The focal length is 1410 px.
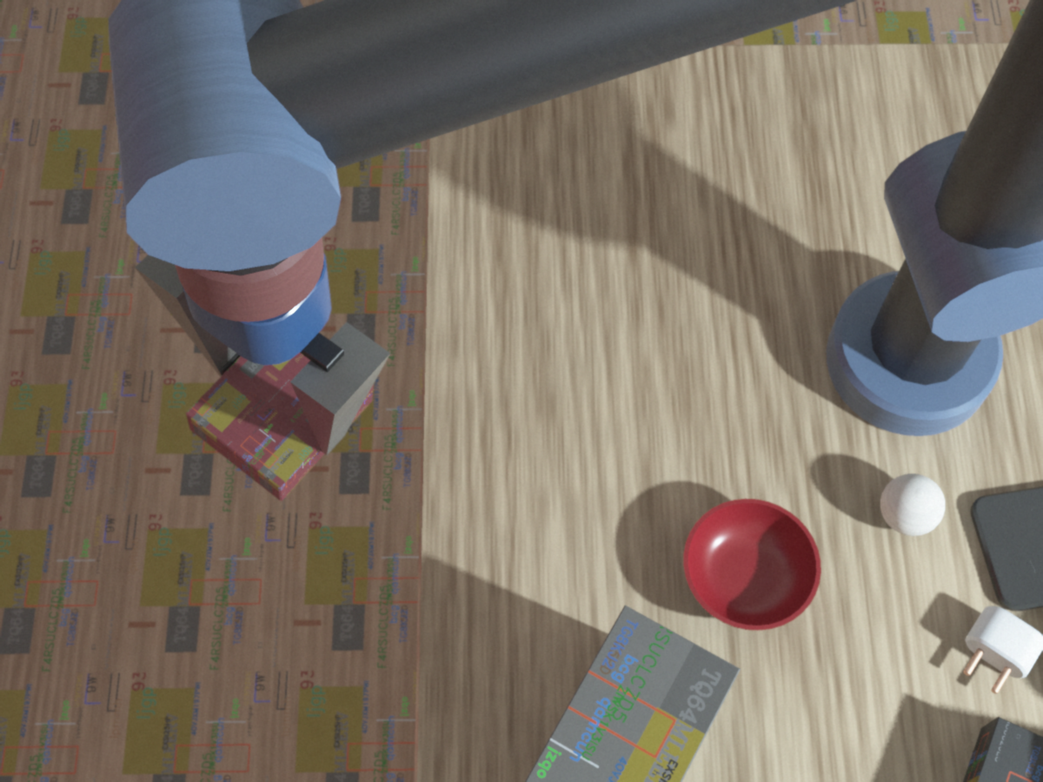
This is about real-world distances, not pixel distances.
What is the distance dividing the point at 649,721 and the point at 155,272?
36.5 cm

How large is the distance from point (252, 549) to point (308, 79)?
3.574ft

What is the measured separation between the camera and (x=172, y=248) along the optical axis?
1.893ft

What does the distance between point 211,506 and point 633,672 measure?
889 millimetres

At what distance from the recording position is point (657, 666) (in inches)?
31.71

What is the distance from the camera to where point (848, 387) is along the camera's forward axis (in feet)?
3.07

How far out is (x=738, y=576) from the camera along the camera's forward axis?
900mm

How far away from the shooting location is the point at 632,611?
0.82 metres

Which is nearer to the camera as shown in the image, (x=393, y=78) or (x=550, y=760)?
(x=393, y=78)

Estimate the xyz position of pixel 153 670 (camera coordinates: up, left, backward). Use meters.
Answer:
(-0.299, 0.394, -1.513)

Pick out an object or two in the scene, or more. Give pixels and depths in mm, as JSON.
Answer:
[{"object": "charger", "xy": [1003, 644], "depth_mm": 860}, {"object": "bowl", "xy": [752, 564], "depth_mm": 903}]

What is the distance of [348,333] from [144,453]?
0.96 m

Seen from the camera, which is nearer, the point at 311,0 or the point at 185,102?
the point at 185,102

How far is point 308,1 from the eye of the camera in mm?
1891

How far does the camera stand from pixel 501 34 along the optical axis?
21.01 inches

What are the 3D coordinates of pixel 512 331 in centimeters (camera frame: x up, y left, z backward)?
(4.1, 0.6, -97.8)

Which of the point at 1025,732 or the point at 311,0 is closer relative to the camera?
the point at 1025,732

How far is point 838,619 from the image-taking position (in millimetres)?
892
